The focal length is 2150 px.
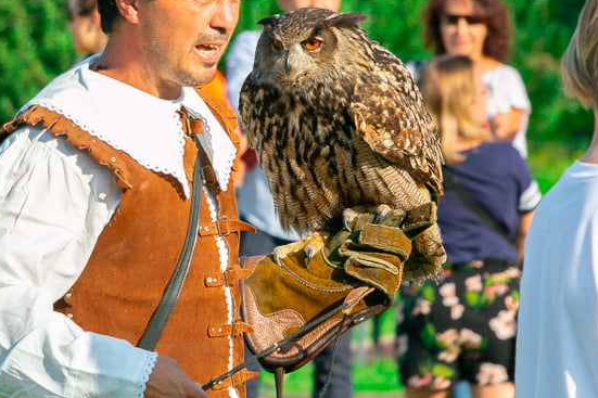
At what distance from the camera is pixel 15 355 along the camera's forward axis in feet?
11.5

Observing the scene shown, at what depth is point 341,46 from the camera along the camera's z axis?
259 inches

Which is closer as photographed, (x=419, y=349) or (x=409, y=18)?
(x=419, y=349)

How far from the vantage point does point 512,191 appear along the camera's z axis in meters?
8.45

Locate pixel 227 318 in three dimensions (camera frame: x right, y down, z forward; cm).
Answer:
(-14, 24, 427)

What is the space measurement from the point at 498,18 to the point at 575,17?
27.0 metres

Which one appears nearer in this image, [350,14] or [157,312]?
[157,312]

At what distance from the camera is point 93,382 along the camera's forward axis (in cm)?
354

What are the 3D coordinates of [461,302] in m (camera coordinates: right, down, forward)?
(0.61, 0.39, 8.10)

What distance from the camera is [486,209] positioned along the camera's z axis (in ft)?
27.2

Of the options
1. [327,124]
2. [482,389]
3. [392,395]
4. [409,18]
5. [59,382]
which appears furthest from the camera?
[409,18]

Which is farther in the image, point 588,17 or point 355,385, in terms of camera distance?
point 355,385

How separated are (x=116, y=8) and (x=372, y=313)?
867mm

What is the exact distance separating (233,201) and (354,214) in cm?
182

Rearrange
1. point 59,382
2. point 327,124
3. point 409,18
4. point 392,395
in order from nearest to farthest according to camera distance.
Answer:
1. point 59,382
2. point 327,124
3. point 392,395
4. point 409,18

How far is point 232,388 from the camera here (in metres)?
4.29

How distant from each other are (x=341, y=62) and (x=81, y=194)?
2.68 m

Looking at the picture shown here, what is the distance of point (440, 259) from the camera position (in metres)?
5.76

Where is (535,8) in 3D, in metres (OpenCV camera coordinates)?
(3.45, -2.78, 31.25)

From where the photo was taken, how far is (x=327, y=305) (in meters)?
4.60

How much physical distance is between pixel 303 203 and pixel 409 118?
440 millimetres

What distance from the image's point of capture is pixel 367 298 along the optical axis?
15.3 ft

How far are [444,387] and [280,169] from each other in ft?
6.39
